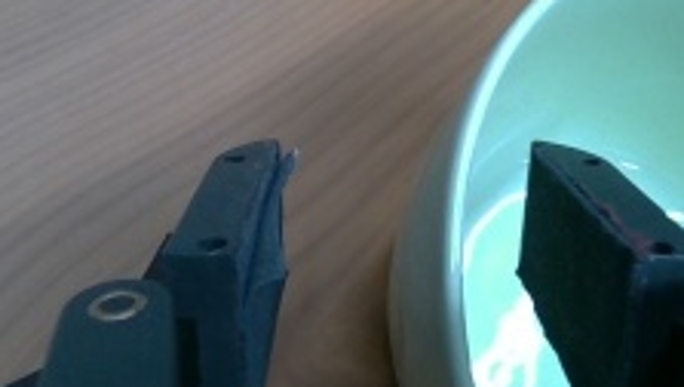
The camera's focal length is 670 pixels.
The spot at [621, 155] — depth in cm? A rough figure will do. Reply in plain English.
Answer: The spot at [621, 155] sits about 16 cm away.
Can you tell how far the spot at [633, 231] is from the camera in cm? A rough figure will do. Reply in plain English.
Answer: Estimated at 8 cm.
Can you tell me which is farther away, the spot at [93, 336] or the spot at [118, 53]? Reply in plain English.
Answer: The spot at [118, 53] is more distant.
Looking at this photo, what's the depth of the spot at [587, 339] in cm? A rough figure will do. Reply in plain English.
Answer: Close to 8 cm.
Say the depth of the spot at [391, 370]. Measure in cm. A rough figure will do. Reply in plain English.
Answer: Close to 14 cm.
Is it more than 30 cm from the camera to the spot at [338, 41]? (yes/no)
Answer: No
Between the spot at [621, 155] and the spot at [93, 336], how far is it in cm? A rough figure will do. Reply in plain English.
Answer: About 13 cm.
